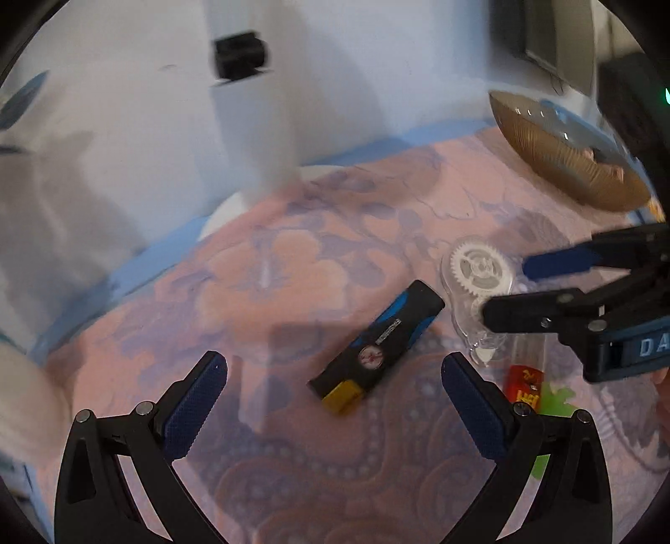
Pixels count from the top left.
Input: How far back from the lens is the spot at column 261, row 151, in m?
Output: approximately 0.148 metres
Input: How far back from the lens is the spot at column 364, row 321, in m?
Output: approximately 0.128 metres
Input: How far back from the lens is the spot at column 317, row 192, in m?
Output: approximately 0.178 metres
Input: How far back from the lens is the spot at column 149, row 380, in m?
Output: approximately 0.118 metres
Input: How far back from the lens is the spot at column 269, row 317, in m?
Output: approximately 0.131 metres
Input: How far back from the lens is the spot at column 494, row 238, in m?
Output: approximately 0.165 metres
